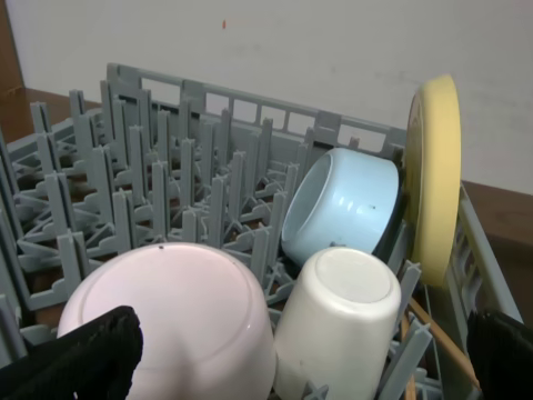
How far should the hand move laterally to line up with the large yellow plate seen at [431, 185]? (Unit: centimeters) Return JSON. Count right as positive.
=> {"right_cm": 8.7}
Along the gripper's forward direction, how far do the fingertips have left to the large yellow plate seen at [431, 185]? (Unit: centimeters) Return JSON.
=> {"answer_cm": 15.2}
